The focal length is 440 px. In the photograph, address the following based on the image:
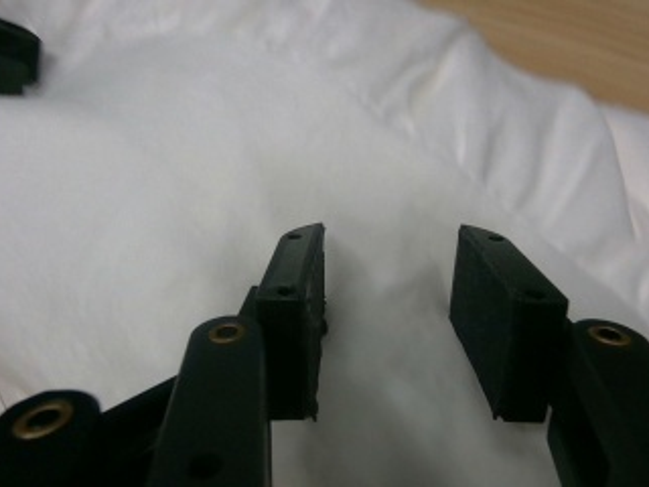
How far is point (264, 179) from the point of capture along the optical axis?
20.7 centimetres

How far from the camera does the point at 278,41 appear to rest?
27.1 cm

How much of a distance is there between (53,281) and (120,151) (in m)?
0.067

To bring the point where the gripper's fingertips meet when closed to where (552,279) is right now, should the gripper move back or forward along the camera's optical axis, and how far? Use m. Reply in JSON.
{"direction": "forward", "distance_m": 0.050}

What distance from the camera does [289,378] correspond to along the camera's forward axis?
0.081 meters

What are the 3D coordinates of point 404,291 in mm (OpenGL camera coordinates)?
(30, -18, -165)

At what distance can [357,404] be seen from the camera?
13.2cm

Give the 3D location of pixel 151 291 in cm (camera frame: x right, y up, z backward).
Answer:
(-6.8, -1.9, -17.7)

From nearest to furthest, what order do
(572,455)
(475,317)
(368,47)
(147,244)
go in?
(572,455) → (475,317) → (147,244) → (368,47)

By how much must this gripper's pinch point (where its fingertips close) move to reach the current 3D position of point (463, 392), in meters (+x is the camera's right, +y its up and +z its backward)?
(0.026, -0.037, -0.015)

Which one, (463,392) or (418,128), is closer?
(463,392)

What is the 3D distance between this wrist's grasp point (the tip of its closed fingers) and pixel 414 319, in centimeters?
5.3

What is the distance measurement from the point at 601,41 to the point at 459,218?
17.5 cm

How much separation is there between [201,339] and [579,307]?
0.137 metres

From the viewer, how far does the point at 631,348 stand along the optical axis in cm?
6.5

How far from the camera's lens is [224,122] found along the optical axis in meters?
0.225

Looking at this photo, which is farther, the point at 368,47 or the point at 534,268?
the point at 368,47

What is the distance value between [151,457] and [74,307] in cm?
13.3

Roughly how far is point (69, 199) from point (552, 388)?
19.9 cm

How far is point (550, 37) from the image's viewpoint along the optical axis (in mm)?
267

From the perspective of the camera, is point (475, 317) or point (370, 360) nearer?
point (475, 317)

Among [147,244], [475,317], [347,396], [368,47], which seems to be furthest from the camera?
[368,47]

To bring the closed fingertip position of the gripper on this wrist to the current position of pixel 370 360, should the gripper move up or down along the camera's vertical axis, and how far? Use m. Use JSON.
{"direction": "down", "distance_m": 0.032}

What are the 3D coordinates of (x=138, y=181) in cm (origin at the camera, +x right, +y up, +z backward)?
(-8.3, 2.8, -20.3)

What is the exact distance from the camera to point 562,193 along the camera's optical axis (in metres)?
0.187

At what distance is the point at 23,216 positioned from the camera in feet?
0.632

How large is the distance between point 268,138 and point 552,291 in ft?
0.558
